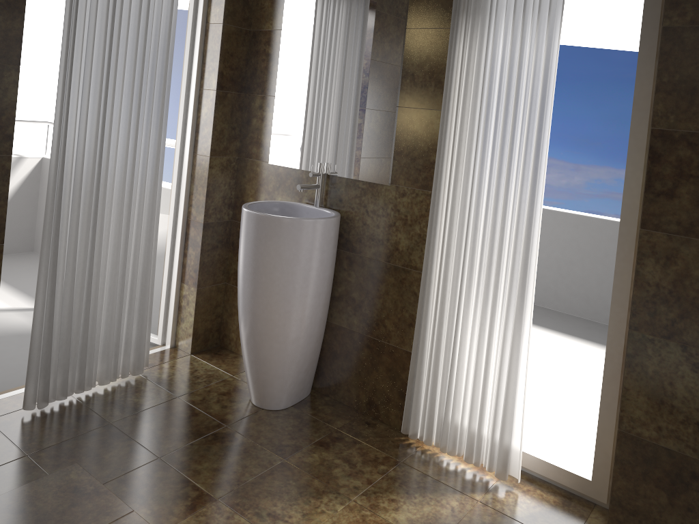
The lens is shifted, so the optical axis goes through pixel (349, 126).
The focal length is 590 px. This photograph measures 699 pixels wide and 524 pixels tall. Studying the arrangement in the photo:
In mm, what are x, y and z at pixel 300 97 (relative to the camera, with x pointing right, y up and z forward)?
(-252, 150, 3041)

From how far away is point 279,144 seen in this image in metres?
3.11

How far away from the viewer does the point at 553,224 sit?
4793 mm

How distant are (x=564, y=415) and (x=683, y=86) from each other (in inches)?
73.0

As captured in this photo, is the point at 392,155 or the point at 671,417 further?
the point at 392,155

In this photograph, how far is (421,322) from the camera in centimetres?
252

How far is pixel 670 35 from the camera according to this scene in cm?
204

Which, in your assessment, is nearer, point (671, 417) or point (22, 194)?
point (671, 417)

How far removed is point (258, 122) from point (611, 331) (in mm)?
1963

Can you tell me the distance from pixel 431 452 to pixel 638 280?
3.71 feet

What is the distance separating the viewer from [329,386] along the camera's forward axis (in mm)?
2852

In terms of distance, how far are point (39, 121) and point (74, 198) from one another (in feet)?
9.05

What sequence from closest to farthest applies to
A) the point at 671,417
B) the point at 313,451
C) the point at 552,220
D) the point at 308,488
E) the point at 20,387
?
the point at 671,417 < the point at 308,488 < the point at 313,451 < the point at 20,387 < the point at 552,220

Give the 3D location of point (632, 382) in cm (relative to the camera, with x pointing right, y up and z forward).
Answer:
(99, -90, 206)

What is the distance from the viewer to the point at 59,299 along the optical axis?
2.51m

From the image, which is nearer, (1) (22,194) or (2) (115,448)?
(2) (115,448)

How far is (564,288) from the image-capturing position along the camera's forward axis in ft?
15.5

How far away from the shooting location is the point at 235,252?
3285mm

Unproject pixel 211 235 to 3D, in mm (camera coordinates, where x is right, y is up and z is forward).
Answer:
(-752, -595, 3208)

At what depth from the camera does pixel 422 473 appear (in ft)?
7.56

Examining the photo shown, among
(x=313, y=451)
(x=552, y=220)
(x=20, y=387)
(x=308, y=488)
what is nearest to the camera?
(x=308, y=488)

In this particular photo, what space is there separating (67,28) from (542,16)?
1.91 meters

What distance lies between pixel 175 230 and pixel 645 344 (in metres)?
2.33
